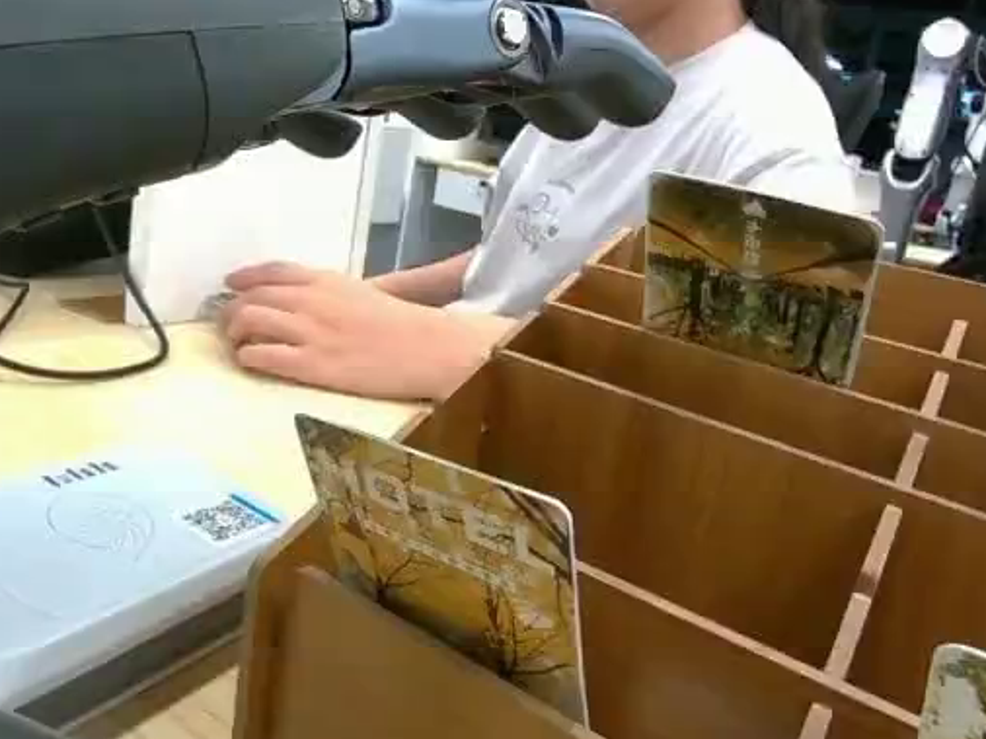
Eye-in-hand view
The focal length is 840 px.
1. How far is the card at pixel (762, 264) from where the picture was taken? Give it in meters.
0.189 m.
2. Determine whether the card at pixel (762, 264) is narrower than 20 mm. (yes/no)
No.
